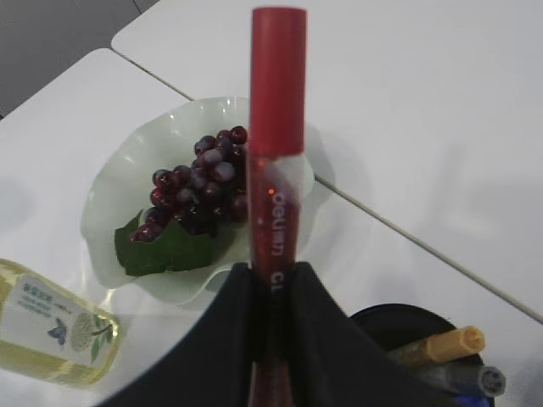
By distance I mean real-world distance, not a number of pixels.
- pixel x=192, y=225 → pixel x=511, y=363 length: 25.6 centimetres
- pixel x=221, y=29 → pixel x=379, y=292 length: 44.4 centimetres
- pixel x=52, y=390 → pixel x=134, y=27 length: 53.5 centimetres
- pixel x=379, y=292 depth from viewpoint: 33.4 centimetres
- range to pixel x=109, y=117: 56.0 centimetres
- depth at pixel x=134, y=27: 67.4 centimetres
